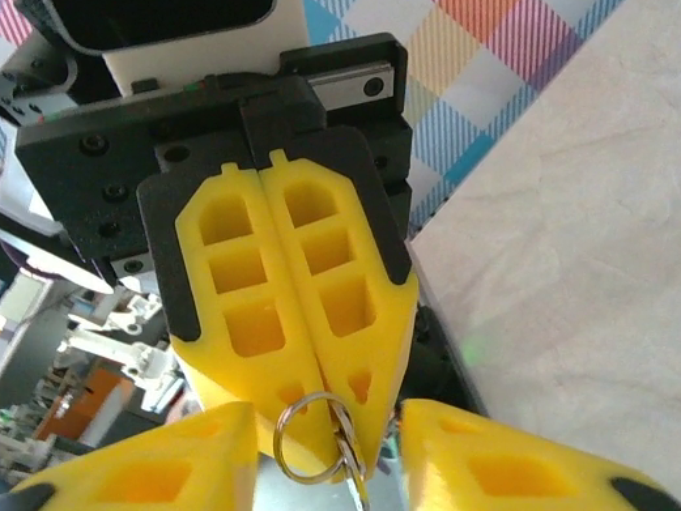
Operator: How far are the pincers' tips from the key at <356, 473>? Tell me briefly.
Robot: Approximately 10 mm.
